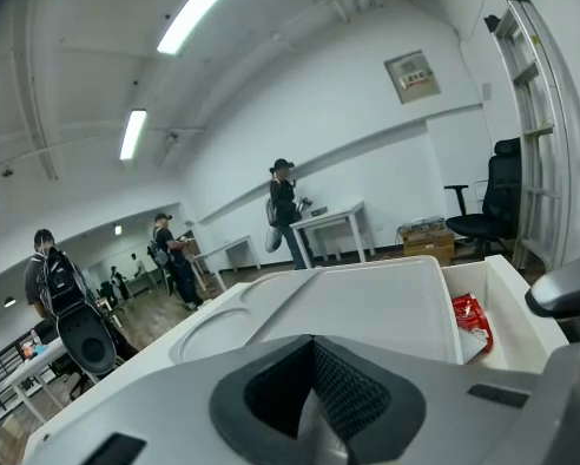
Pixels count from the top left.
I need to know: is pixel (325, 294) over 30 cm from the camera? No.
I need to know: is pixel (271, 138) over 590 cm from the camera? No.
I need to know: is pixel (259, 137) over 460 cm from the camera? No.
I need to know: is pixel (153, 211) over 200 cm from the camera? Yes.
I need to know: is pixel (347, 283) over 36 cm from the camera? No.
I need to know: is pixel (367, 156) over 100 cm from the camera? Yes.
